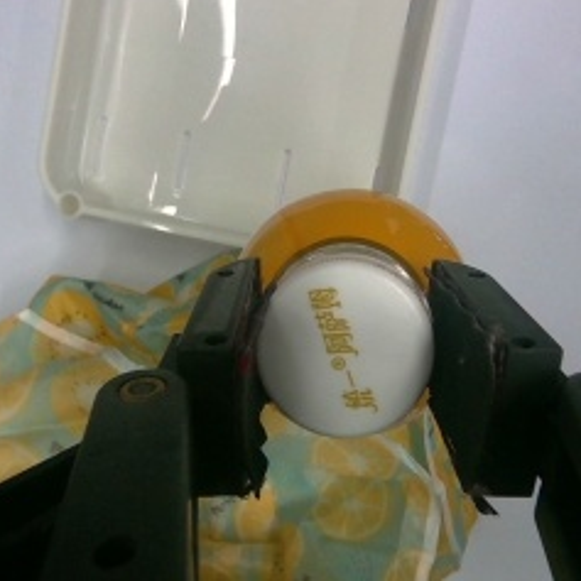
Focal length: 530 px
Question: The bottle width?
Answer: roughly 3.0 cm

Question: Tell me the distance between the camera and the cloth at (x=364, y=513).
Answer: roughly 30.1 cm

